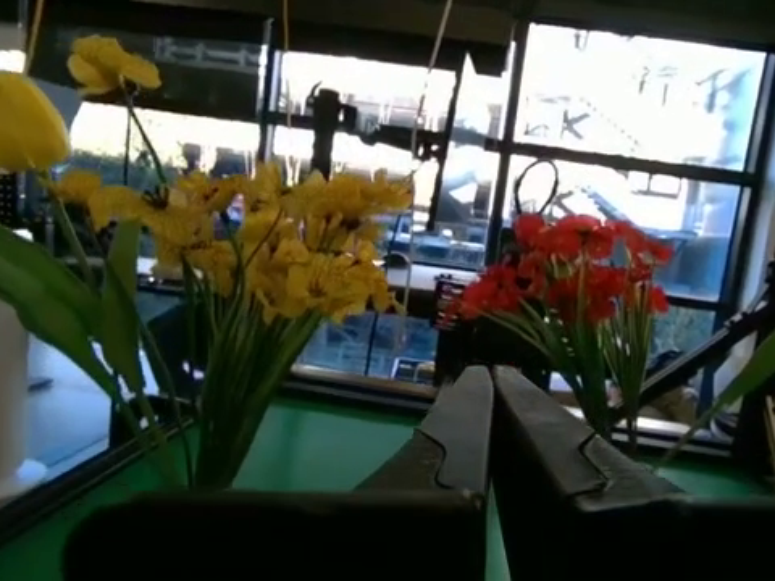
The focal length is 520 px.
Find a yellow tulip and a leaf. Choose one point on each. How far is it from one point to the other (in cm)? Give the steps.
Yellow tulip: pixel (16, 120), depth ≈ 24.5 cm
Leaf: pixel (118, 338), depth ≈ 26.4 cm
Gap in the image plane ≈ 11.1 cm
Depth gap = 26.4 - 24.5 = 1.9 cm
Total distance = sqrt(gap in the image plane^2 + depth gap^2) = sqrt(11.1^2 + 1.9^2) = 11.3 cm
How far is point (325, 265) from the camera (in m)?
0.243
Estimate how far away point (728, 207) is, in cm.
321.4
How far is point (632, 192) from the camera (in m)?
3.226
